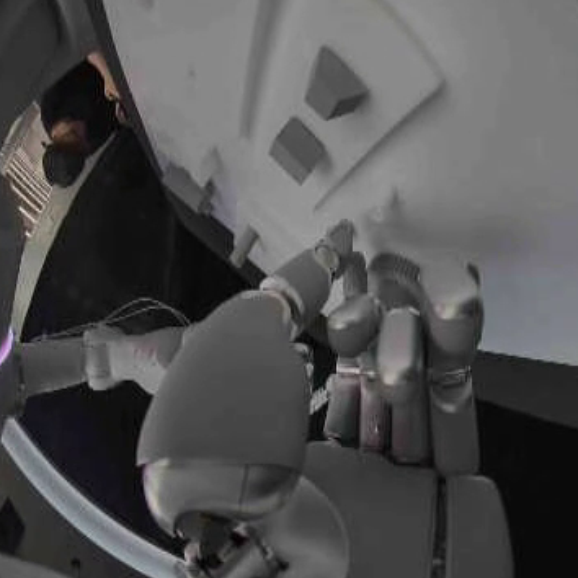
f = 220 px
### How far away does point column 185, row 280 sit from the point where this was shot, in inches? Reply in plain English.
In camera coordinates, point column 185, row 280 has a depth of 48.6 inches.

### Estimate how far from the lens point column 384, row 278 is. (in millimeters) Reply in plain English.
Along the camera's viewing axis, point column 384, row 278 is 147 millimeters out.

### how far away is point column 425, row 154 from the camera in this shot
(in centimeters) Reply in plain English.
The distance between the lens and point column 425, row 154 is 7.7 centimeters.

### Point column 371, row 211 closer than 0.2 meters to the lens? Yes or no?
yes

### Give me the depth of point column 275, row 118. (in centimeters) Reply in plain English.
From the lens, point column 275, row 118 is about 10.6 centimeters away.

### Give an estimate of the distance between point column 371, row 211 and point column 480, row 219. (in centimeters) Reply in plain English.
A straight line from point column 371, row 211 to point column 480, row 219 would be 5.4 centimeters long.

